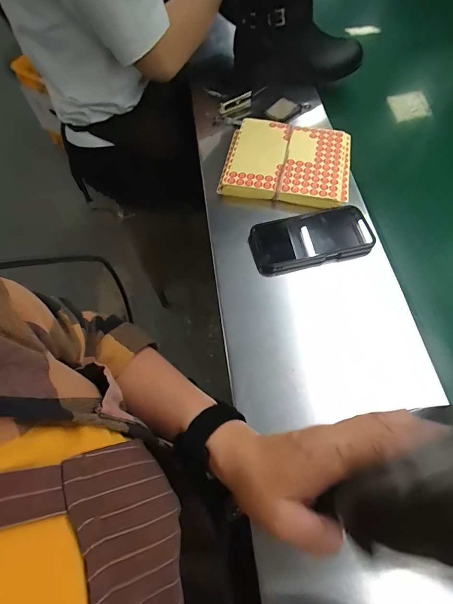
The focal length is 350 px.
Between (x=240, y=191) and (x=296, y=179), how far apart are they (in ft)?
0.289

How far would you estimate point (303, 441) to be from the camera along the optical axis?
249 millimetres

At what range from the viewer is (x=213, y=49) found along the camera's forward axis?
0.716 meters

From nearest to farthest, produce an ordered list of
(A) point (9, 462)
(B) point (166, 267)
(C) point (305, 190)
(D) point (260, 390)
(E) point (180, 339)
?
(A) point (9, 462)
(D) point (260, 390)
(C) point (305, 190)
(B) point (166, 267)
(E) point (180, 339)

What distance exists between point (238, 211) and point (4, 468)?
1.530 ft

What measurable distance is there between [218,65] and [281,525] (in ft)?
2.799

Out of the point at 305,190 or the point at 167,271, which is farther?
the point at 167,271

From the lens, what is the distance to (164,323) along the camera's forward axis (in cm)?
126.2

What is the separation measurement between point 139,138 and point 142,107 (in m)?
0.065

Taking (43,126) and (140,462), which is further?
(43,126)

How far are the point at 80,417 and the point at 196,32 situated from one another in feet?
2.884

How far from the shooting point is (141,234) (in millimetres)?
952

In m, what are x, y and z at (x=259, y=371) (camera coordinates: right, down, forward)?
(0.039, 0.083, 0.421)

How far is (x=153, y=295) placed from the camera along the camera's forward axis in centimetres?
117.5

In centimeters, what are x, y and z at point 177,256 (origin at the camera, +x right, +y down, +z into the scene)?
(-14.2, -13.4, 102.5)

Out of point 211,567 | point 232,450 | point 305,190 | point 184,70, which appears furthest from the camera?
point 184,70

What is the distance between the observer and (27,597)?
15.5 cm

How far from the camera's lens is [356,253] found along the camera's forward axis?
0.504 meters

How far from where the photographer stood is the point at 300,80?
747 millimetres

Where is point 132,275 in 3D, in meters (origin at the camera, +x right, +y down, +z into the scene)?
(-0.298, -0.083, 1.109)

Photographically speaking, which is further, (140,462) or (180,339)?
(180,339)

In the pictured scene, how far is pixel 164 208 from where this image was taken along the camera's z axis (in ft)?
2.812

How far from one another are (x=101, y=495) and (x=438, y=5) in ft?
6.630
